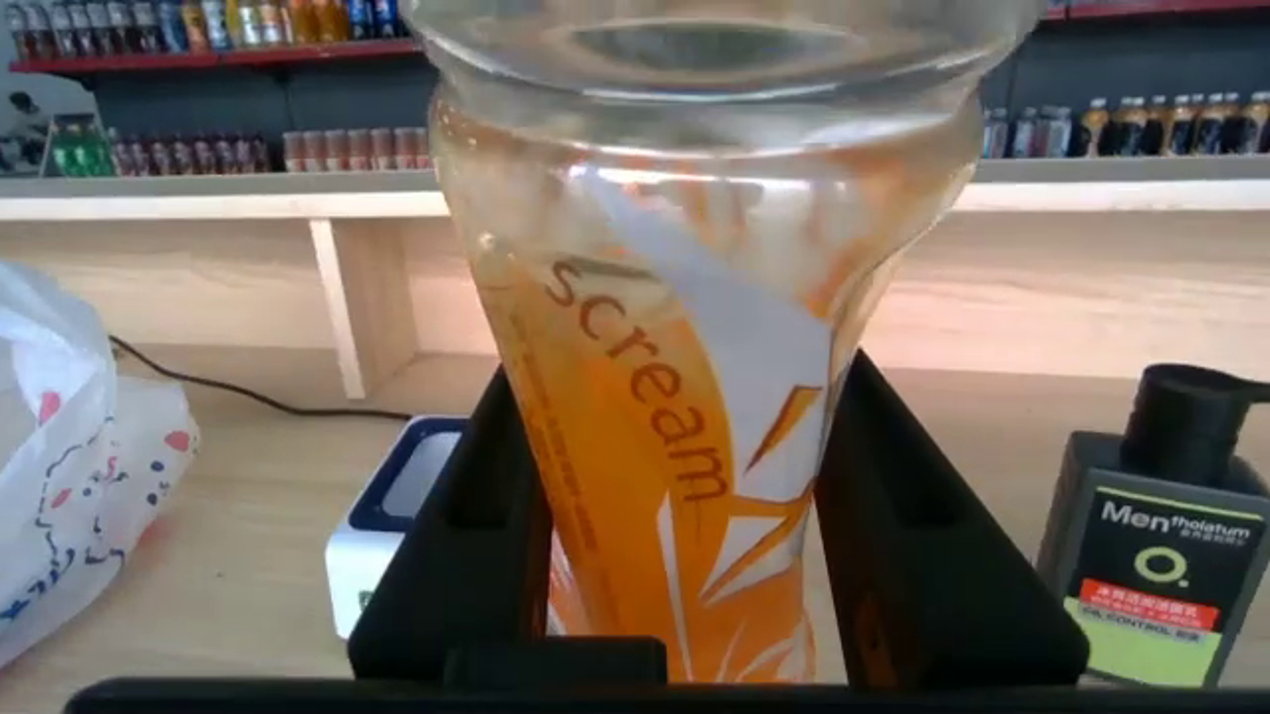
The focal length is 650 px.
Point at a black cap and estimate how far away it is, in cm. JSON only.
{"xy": [1193, 403], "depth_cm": 25.2}
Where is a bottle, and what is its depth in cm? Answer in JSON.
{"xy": [1153, 544], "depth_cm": 26.9}
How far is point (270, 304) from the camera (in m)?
0.67
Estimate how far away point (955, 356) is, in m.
0.58
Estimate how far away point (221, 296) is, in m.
0.68
